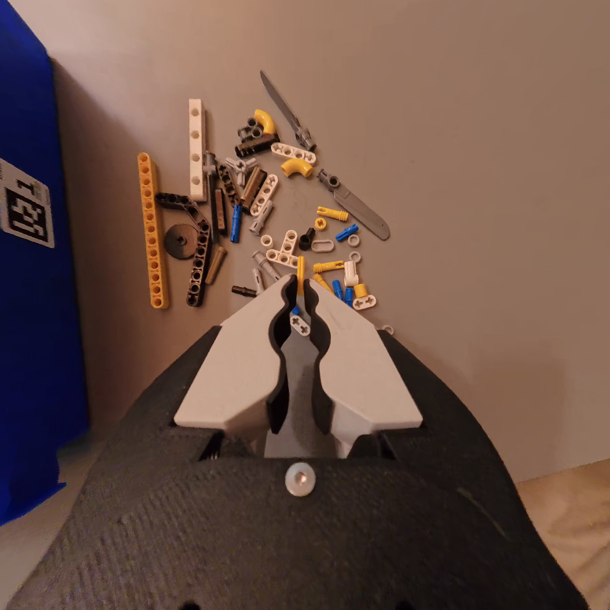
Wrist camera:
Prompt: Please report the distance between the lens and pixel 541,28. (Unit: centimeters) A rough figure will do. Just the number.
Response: 19

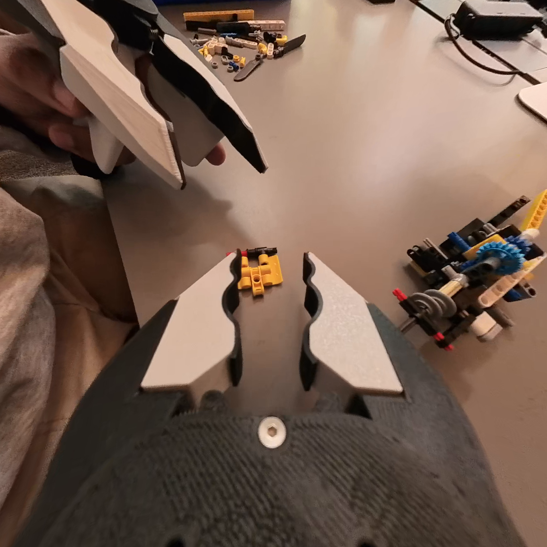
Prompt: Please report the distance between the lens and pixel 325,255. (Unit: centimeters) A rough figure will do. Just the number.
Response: 19

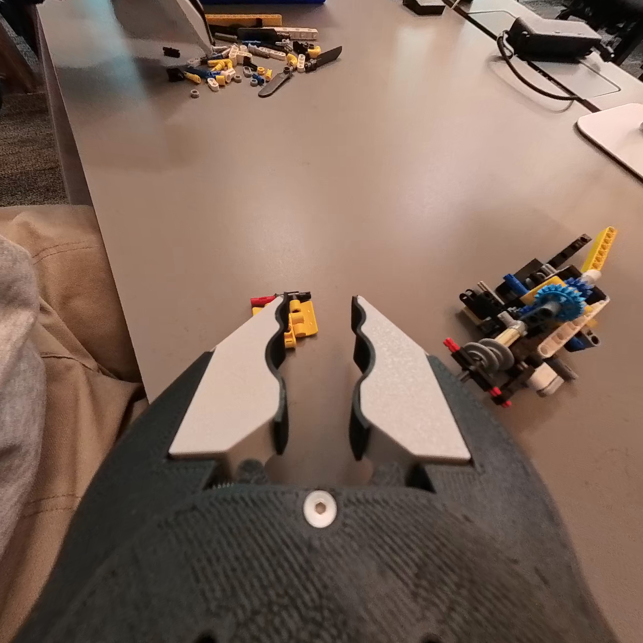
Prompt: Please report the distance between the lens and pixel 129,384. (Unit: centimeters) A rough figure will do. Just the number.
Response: 21

